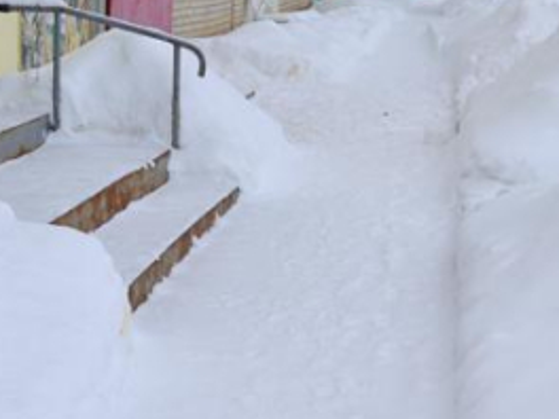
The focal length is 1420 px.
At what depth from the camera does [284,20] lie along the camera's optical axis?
22.9m

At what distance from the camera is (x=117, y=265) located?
667cm

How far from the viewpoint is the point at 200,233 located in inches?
321

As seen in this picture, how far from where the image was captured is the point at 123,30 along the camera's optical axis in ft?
32.8

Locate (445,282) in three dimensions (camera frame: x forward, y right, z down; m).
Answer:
(7.18, 0.85, 0.37)

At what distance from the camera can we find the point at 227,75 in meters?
15.5

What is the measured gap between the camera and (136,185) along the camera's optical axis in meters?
8.42

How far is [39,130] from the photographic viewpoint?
9095 mm

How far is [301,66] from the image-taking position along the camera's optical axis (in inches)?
687

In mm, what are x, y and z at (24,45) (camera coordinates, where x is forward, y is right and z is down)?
(11486, -2007, -1305)

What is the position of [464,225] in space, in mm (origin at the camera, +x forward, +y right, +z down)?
(7988, 1050, 92)

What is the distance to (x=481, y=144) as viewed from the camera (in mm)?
9390
